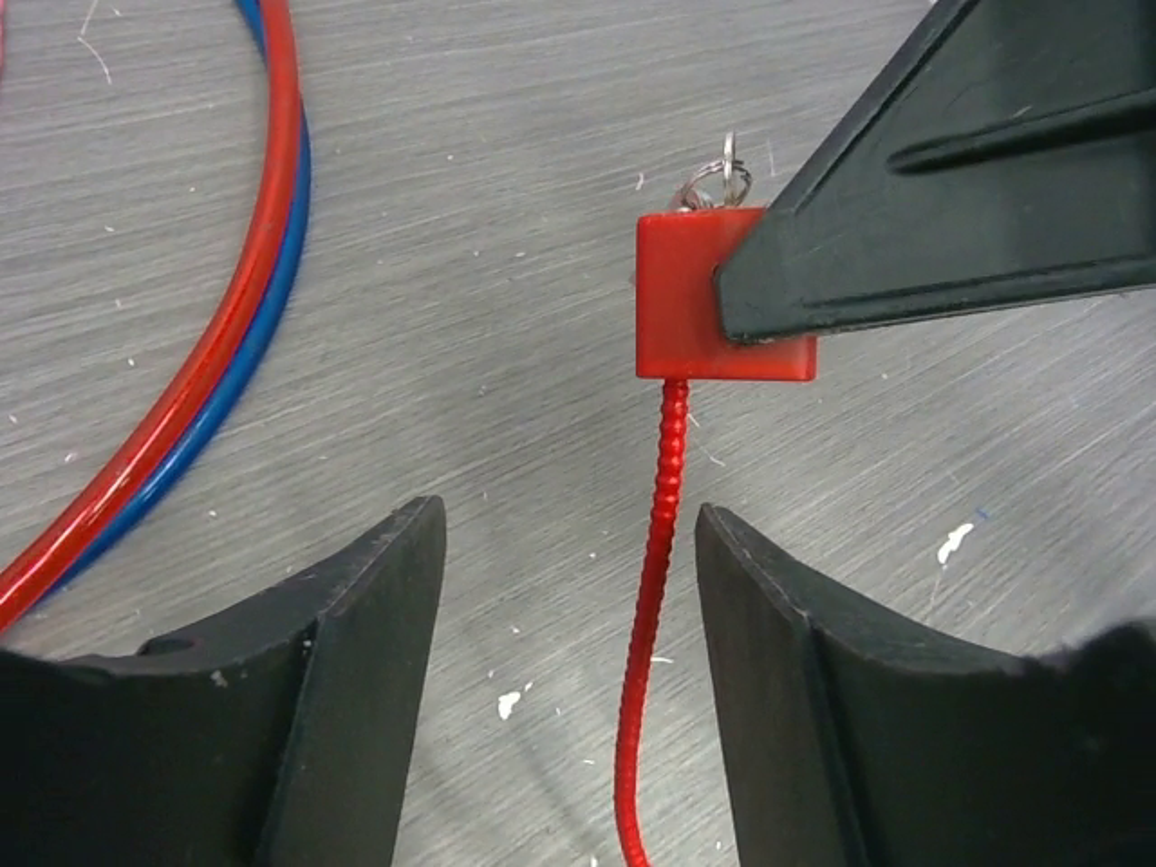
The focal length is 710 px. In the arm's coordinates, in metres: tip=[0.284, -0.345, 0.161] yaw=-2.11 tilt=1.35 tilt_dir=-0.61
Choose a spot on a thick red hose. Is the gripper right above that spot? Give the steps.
Thick red hose: pixel (49, 555)
Spot straight below the gripper: (468, 635)
Error right in the image ≈ -0.137 m
Error up in the image ≈ 0.013 m
Image right, in the arm's axes = (cos(yaw), sin(yaw)) = (cos(-2.11), sin(-2.11)) = (-0.513, -0.858)
Image up, in the arm's axes = (-sin(yaw), cos(yaw)) = (0.858, -0.513)
Move = error right * image right + error up * image up = -0.137 * (-0.513, -0.858) + 0.013 * (0.858, -0.513) = (0.081, 0.111) m
Goal = tip + move = (0.284, -0.345) + (0.081, 0.111) = (0.365, -0.234) m
Length of the move = sqrt(0.081^2 + 0.111^2) = 0.137 m
Lined up (within 0.02 m)? 0.137 >= 0.02, so no
